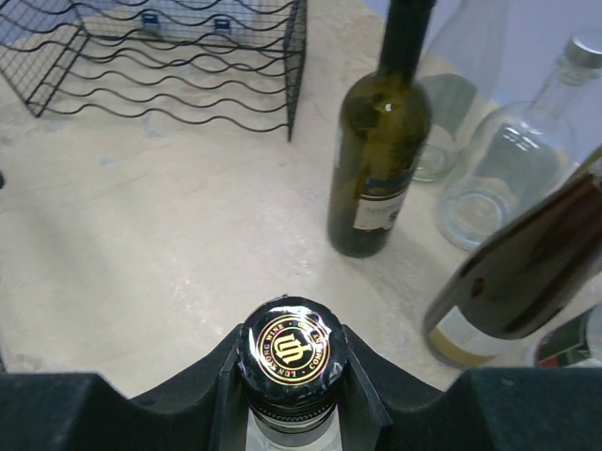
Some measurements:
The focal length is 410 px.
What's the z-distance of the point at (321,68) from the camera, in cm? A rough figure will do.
65

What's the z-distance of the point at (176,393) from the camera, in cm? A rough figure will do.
8

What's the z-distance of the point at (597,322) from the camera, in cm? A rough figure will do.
31

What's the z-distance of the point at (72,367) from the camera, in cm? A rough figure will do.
40

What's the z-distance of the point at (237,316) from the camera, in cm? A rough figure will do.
43

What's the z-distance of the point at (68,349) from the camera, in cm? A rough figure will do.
41

